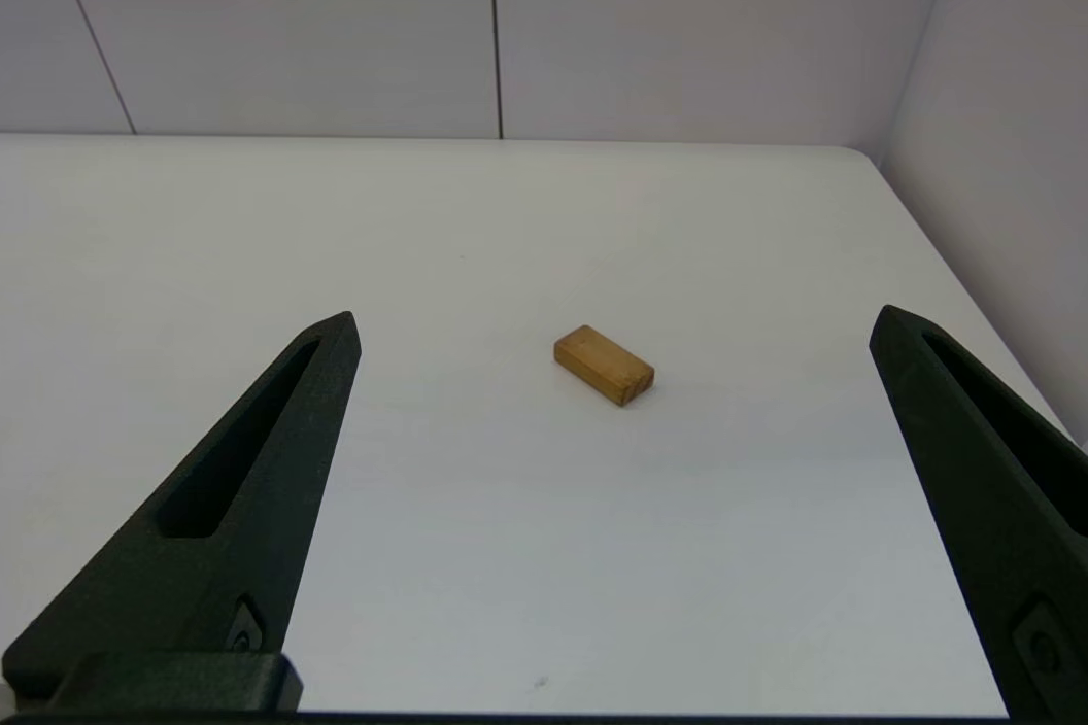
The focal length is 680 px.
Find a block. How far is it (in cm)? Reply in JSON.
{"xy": [593, 357], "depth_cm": 40.2}
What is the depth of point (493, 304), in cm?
47.0
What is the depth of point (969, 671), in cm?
28.0
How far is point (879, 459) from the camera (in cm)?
37.1
